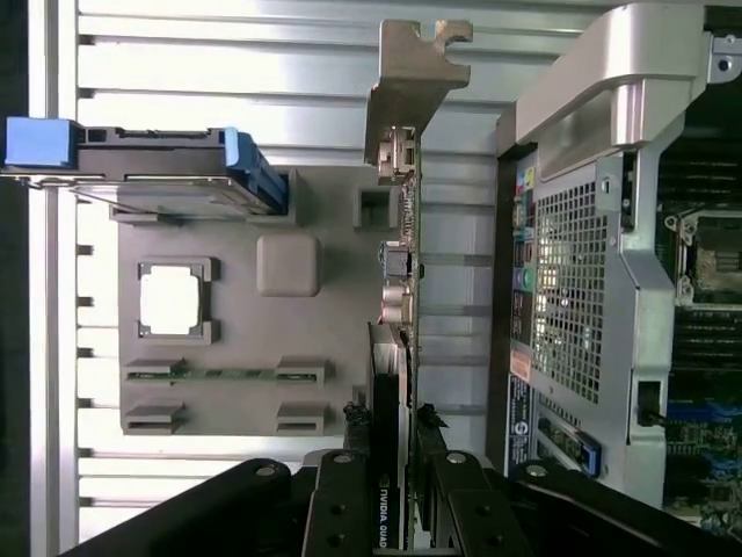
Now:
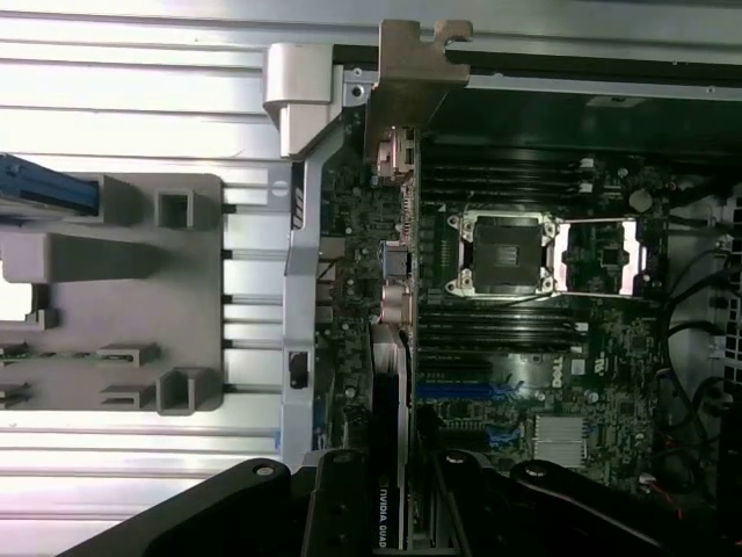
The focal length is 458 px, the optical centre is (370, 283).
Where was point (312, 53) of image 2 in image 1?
[676, 17]
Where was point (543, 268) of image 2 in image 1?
out of view
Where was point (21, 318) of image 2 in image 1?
[185, 331]
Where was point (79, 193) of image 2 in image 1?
[278, 189]
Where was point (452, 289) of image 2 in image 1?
hidden
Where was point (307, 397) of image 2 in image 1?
[658, 437]
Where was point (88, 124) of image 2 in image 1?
[254, 112]
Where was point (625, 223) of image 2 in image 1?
out of view
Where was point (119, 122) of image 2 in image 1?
[289, 109]
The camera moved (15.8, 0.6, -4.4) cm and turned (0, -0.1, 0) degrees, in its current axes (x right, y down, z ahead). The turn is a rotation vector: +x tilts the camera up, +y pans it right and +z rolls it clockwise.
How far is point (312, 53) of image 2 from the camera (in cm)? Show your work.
Match in image 1: (676, 17)
Lens distortion: small
Without the rotation = (676, 17) rotated by (0, 0.1, 0) degrees = (677, 17)
Disparity in x = 677 - 312 = 365 px
Pixels from centre = 677 - 370 = 307 px
Depth = (focal length * move right - pixels from centre * move ahead) / disparity = (458 * 15.8 - 307 * (-4.4)) / 365 = (7236.4 - (-1350.8)) / 365 = 8587.2 / 365 = 23.5 cm
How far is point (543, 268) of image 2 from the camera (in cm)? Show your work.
Match in image 1: out of view, so can't triangulate
Depth by eye ~ 38.8 cm
